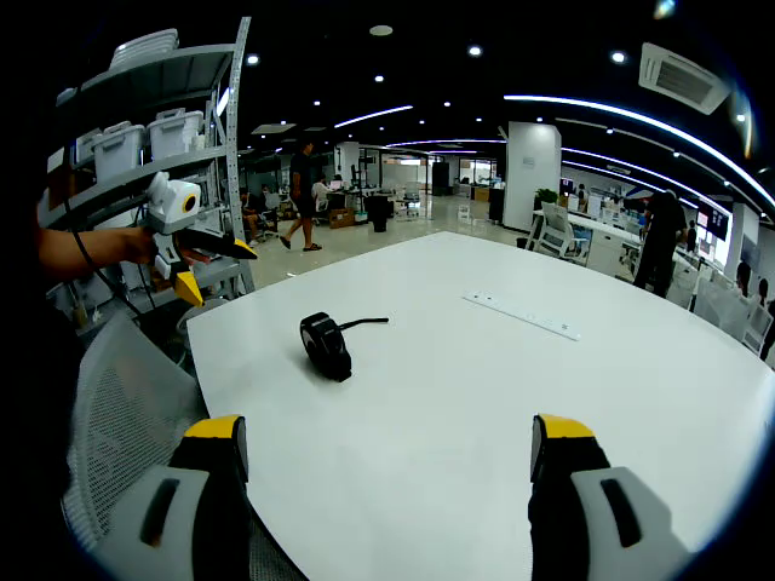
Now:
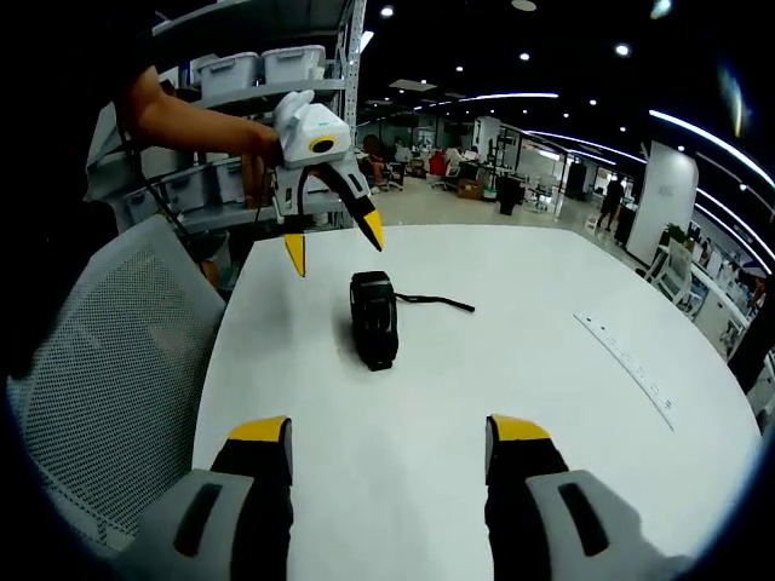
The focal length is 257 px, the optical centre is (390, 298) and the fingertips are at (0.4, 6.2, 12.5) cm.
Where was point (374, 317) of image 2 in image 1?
[331, 344]
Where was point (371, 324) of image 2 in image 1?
[330, 349]
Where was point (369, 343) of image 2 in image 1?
[332, 362]
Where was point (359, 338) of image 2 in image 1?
[322, 363]
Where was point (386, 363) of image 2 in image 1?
[347, 373]
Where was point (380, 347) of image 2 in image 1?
[340, 363]
